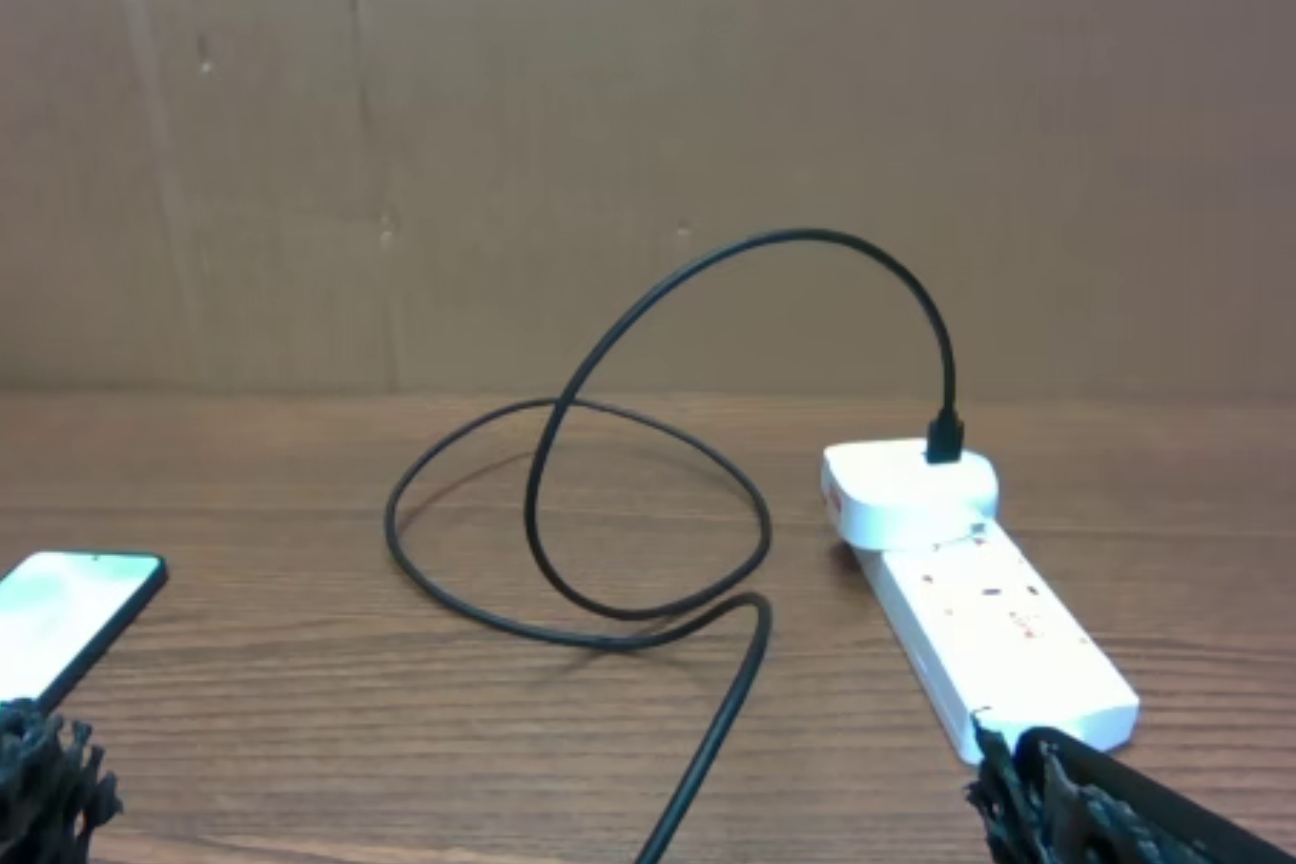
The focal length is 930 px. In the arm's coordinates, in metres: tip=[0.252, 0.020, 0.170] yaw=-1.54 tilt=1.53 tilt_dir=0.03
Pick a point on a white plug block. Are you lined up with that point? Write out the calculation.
White plug block: at (1011, 668)
Spot straight below the gripper: below the image
Error right in the image ≈ 0.159 m
Error up in the image ≈ 0.193 m
Image right, in the arm's axes = (cos(yaw), sin(yaw)) = (cos(-1.54), sin(-1.54)) = (0.031, -1.000)
Image up, in the arm's axes = (-sin(yaw), cos(yaw)) = (1.000, 0.031)
Move = error right × image right + error up × image up = 0.159 × (0.031, -1.000) + 0.193 × (1.000, 0.031) = (0.198, -0.153) m
Goal = tip + move = (0.252, 0.020) + (0.198, -0.153) = (0.450, -0.133) m
Distance to move = √(0.198² + (-0.153)²) = 0.250 m
Lined up (within 0.02 m)? 0.250 ≥ 0.02, so no
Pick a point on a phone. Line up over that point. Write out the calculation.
Phone: at (27, 639)
Spot straight below the gripper: below the image
Error right in the image ≈ -0.234 m
Error up in the image ≈ 0.244 m
Image right, in the arm's axes = (cos(yaw), sin(yaw)) = (cos(-1.54), sin(-1.54)) = (0.031, -1.000)
Image up, in the arm's axes = (-sin(yaw), cos(yaw)) = (1.000, 0.031)
Move = error right × image right + error up × image up = -0.234 × (0.031, -1.000) + 0.244 × (1.000, 0.031) = (0.237, 0.242) m
Goal = tip + move = (0.252, 0.020) + (0.237, 0.242) = (0.489, 0.262) m
Distance to move = √(0.237² + 0.242²) = 0.339 m
Lined up before moving (within 0.02 m)? 0.339 ≥ 0.02, so no
